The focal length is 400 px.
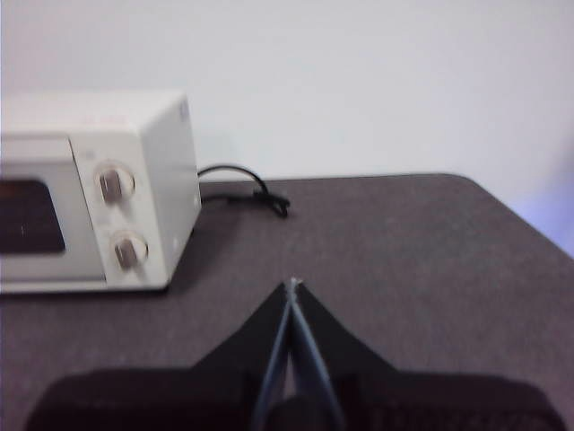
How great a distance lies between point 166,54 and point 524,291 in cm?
66.3

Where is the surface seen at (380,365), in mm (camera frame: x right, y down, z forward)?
(17, 30, 82)

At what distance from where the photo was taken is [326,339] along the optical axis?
0.091m

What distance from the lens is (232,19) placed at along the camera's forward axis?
27.41 inches

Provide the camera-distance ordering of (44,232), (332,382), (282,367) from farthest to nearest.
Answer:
(44,232)
(282,367)
(332,382)

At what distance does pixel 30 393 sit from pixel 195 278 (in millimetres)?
206

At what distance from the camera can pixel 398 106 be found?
78.5 cm

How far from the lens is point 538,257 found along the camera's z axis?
0.559 m

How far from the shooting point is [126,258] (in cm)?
41.2

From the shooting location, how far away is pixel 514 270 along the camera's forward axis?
0.529 m

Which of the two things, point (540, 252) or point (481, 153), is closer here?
point (540, 252)

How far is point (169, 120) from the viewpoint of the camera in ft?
1.540

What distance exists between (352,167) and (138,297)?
51.5cm

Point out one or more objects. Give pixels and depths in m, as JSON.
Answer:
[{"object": "oven", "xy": [95, 211], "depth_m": 0.400}]

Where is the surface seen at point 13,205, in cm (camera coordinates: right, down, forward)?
(-27.7, -0.9, 40.1)

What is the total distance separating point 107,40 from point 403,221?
587mm

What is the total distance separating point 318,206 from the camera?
71.2 centimetres

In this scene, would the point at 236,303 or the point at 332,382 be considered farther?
the point at 236,303
